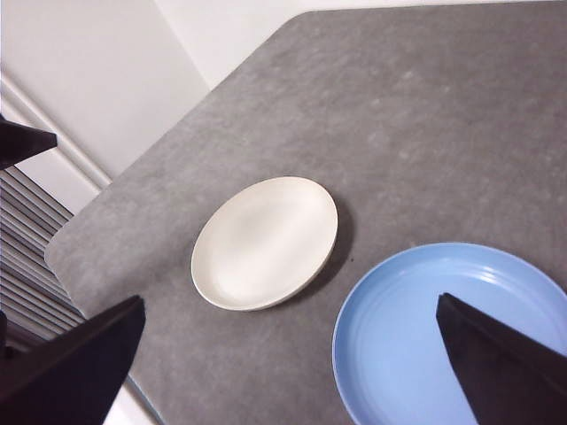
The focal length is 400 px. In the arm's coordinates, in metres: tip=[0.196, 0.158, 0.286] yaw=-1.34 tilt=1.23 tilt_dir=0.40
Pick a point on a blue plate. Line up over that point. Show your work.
Blue plate: at (400, 336)
Where the gripper would land: below the image
Gap right in the image ≈ -0.005 m
Gap up in the image ≈ 0.120 m
Image right, in the arm's axes = (cos(yaw), sin(yaw)) = (cos(-1.34), sin(-1.34)) = (0.229, -0.973)
Image up, in the arm's axes = (-sin(yaw), cos(yaw)) = (0.973, 0.229)
Move = gap right * image right + gap up * image up = -0.005 * (0.229, -0.973) + 0.120 * (0.973, 0.229) = (0.116, 0.032) m
New position = tip + move = (0.196, 0.158) + (0.116, 0.032) = (0.312, 0.190) m
Distance to move = sqrt(0.116^2 + 0.032^2) = 0.120 m
Lined up before moving (within 0.02 m)? 0.120 >= 0.02, so no
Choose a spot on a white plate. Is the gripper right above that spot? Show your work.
White plate: at (267, 242)
Where the gripper would land: below the image
Gap right in the image ≈ -0.140 m
Gap up in the image ≈ 0.274 m
Image right, in the arm's axes = (cos(yaw), sin(yaw)) = (cos(-1.34), sin(-1.34)) = (0.229, -0.973)
Image up, in the arm's axes = (-sin(yaw), cos(yaw)) = (0.973, 0.229)
Move = gap right * image right + gap up * image up = -0.140 * (0.229, -0.973) + 0.274 * (0.973, 0.229) = (0.235, 0.199) m
New position = tip + move = (0.196, 0.158) + (0.235, 0.199) = (0.431, 0.357) m
Distance to move = sqrt(0.235^2 + 0.199^2) = 0.308 m
Lined up (within 0.02 m)? 0.308 >= 0.02, so no
